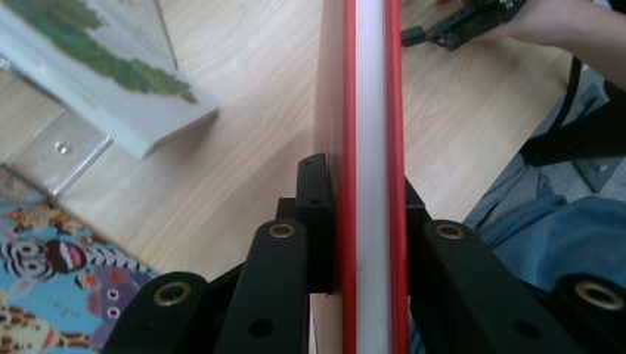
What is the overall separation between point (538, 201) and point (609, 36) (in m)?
0.22

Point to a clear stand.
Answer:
(59, 151)

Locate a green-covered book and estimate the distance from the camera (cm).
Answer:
(104, 67), 20.5 cm

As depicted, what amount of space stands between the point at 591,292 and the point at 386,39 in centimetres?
6.8

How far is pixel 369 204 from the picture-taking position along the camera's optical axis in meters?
0.07

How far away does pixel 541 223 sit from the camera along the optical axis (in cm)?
39.7

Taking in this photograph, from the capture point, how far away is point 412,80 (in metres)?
0.38

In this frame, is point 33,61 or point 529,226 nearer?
point 33,61

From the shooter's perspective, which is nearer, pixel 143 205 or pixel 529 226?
pixel 143 205

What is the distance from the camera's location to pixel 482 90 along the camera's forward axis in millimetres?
410

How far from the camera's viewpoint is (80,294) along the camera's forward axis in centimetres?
23.0

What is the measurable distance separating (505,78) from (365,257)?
0.45 m

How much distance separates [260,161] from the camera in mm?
327

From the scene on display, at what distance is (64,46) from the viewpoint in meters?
0.19

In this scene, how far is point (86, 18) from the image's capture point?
239 mm

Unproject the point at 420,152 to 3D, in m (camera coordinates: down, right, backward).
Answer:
(-0.029, 0.128, -0.382)

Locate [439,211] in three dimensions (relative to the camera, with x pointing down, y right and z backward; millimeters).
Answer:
(42, 153, -389)

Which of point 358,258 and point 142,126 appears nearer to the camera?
point 358,258

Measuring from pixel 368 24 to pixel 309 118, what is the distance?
0.879 feet
